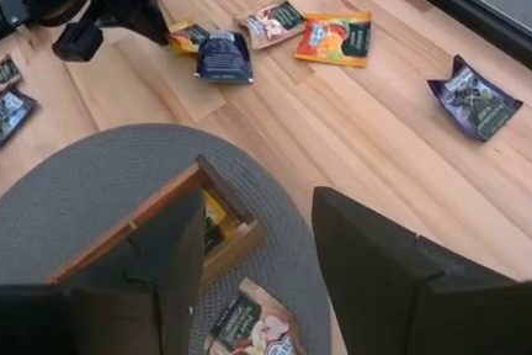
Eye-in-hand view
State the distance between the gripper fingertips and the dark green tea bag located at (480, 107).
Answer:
34.7 cm.
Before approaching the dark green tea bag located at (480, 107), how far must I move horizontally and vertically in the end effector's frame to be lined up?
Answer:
Right by 22.7 cm; down by 4.9 cm.
